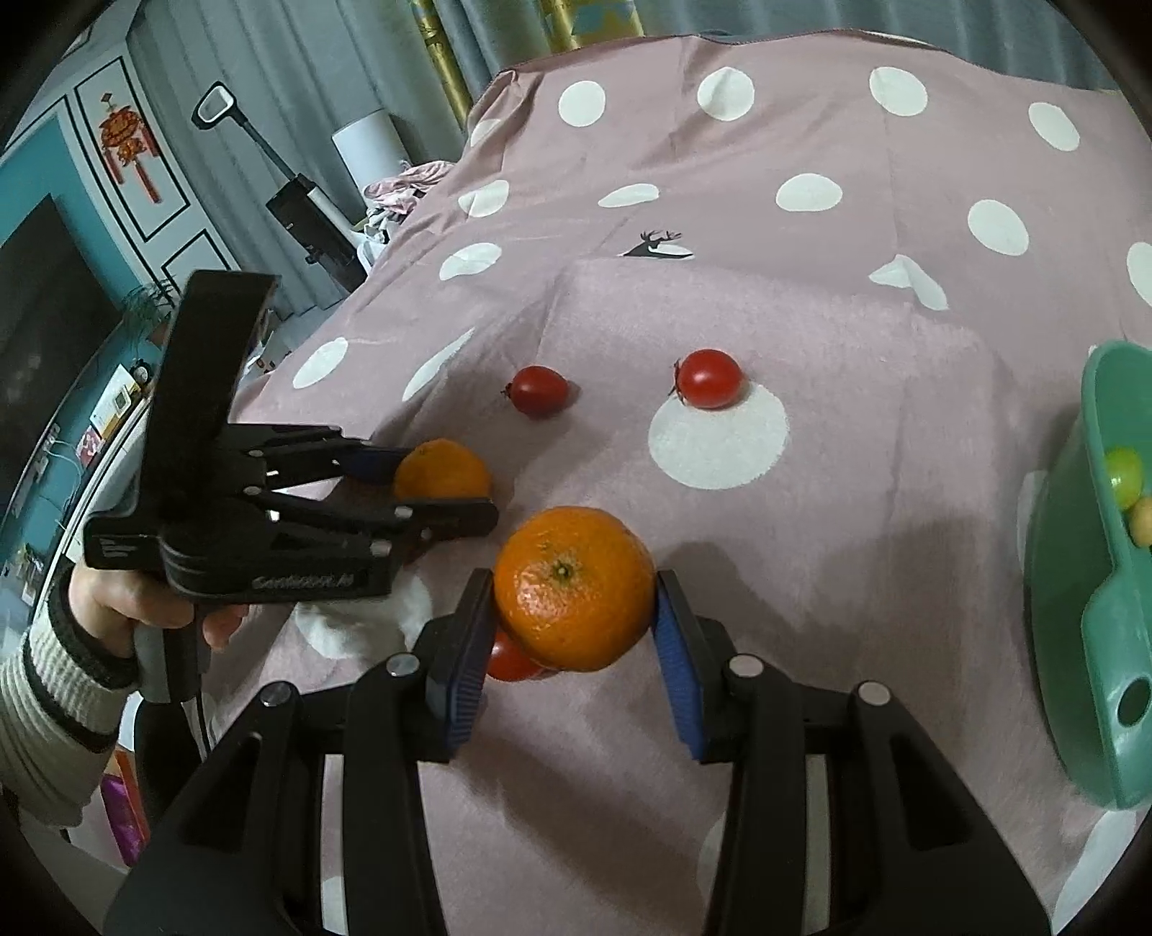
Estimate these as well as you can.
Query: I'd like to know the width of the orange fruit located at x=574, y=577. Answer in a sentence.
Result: I'd estimate 1.6 inches.
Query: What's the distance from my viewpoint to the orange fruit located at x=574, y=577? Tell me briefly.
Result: 3.9 inches, roughly.
